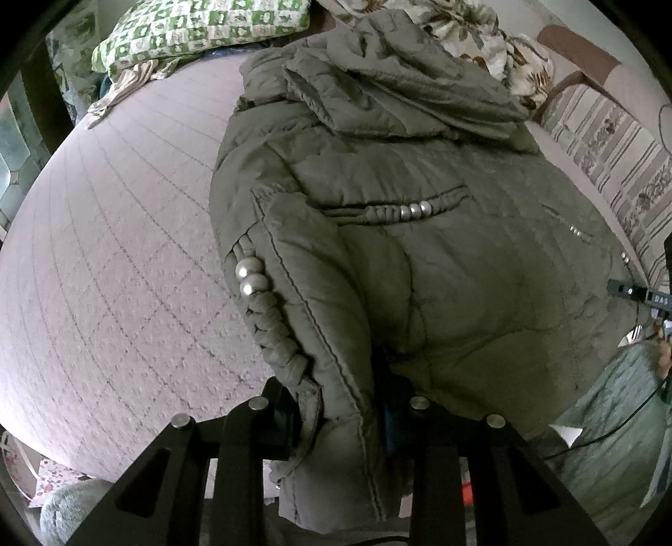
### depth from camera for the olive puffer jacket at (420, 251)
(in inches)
5.9 inches.

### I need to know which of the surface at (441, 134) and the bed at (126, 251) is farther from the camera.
The surface at (441, 134).

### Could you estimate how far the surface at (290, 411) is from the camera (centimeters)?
8.0 centimeters.

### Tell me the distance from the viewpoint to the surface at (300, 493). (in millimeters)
69 millimeters.

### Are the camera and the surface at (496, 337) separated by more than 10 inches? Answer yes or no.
No.

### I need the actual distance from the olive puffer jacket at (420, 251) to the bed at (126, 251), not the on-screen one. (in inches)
8.1 inches.

